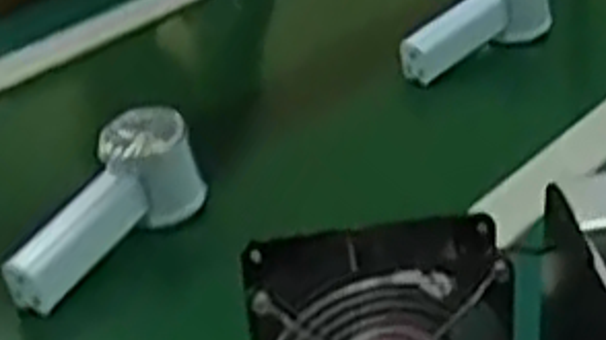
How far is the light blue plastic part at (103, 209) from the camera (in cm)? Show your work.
Endpoints: (0, 268), (189, 139)
True span ≈ 14.1 cm
Apparent span = √((189 - 0)² + (268 - 139)²) = 229 px
Focal length ≈ 1220 px
Depth = focal length × true span / apparent span = 1220 × 14.1 / 229 = 75.1 cm
